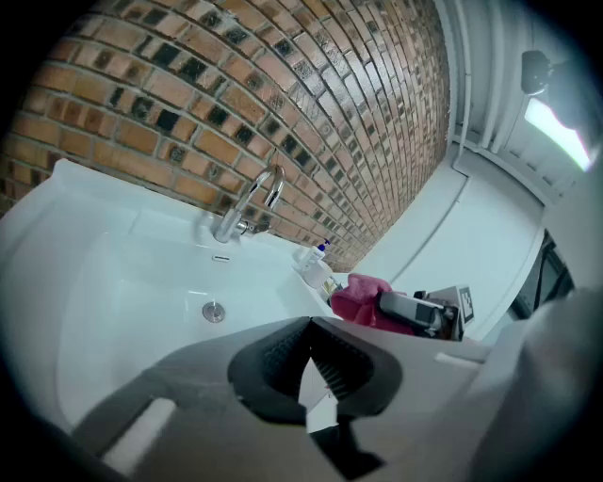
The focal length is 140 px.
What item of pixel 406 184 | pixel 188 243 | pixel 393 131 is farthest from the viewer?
pixel 406 184

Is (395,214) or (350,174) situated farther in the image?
(395,214)

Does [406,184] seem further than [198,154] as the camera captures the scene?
Yes

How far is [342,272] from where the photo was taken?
1326mm

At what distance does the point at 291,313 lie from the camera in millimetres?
508

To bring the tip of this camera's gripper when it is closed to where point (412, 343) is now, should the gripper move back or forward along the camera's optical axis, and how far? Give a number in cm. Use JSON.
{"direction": "back", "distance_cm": 5.7}

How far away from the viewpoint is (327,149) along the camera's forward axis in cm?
43.7

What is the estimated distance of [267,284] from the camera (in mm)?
502

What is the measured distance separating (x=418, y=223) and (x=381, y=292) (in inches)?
56.22

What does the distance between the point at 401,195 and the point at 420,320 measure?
116.0cm

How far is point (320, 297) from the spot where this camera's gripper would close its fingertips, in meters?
0.452

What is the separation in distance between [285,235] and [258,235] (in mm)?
134

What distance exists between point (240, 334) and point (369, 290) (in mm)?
149

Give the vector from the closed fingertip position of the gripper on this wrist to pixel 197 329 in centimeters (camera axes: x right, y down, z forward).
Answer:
(-27.5, 16.0, 16.6)

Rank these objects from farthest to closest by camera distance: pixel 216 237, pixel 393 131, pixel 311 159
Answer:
pixel 393 131 → pixel 311 159 → pixel 216 237

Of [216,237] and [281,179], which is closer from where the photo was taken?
[281,179]

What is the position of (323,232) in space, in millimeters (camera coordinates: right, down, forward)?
(104, -59, 748)

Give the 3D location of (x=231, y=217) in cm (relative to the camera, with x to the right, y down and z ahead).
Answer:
(-19.6, -7.1, 35.5)

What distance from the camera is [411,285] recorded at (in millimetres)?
1080

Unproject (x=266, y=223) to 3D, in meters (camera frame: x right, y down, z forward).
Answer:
(-0.107, -0.058, 0.392)

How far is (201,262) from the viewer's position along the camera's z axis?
329 mm

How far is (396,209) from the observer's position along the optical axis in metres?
1.085

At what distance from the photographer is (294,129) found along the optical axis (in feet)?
1.135

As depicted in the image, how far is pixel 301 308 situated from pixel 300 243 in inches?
12.41

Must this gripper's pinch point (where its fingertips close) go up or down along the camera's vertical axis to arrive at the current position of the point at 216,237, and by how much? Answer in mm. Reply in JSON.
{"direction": "up", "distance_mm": 72}

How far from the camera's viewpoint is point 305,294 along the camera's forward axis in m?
0.520

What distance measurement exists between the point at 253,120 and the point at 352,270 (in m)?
1.424
